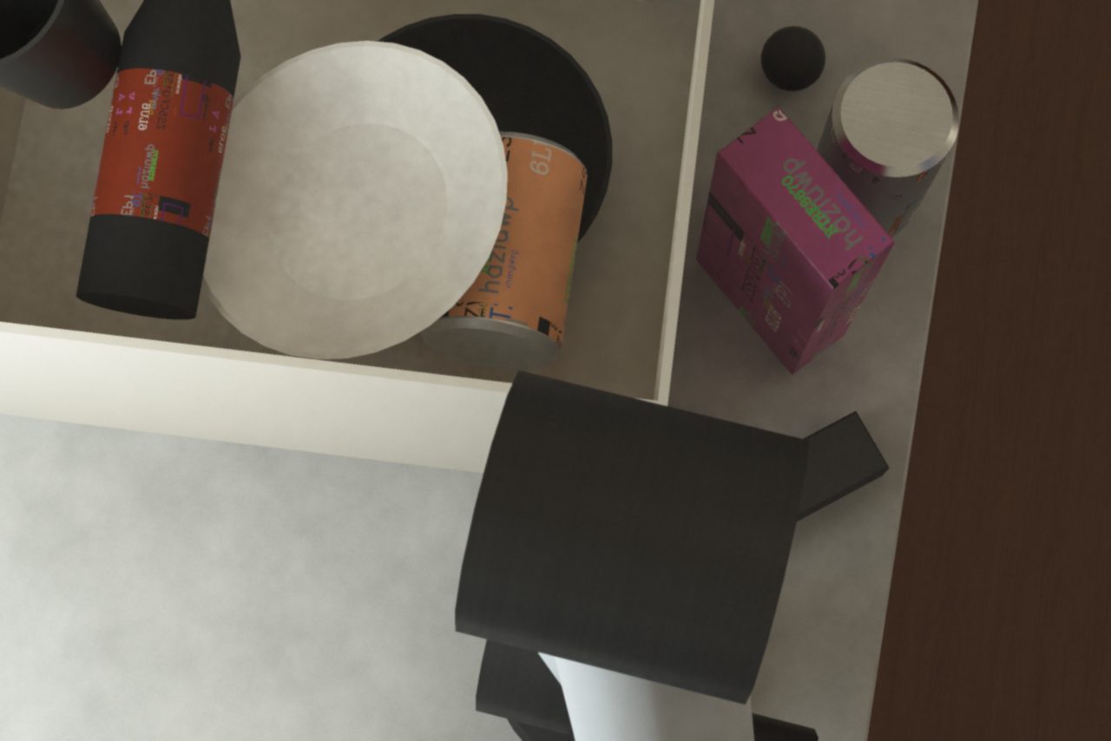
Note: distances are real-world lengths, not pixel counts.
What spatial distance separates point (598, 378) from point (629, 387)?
18 mm

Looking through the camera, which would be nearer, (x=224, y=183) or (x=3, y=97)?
(x=224, y=183)

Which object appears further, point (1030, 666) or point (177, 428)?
point (1030, 666)

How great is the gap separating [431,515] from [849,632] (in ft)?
0.790

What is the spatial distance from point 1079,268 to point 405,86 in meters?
1.128

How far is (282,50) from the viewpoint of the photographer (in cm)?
109.1

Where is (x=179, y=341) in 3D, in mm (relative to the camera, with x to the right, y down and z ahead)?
(-216, -17, 1051)

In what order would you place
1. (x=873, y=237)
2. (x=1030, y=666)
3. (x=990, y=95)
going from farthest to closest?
(x=990, y=95) > (x=1030, y=666) > (x=873, y=237)

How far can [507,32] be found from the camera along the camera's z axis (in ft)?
3.431

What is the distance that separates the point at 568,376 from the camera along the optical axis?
41.03 inches

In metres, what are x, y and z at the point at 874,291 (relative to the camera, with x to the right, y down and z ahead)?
(0.184, -0.045, 1.053)

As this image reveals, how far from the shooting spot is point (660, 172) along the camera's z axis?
1.069 m

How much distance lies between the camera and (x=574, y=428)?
612 mm

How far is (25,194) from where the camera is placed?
1.073m

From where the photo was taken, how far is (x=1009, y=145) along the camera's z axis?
1932 mm

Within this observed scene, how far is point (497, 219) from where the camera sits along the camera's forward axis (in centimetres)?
91.7

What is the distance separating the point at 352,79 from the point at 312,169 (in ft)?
0.171
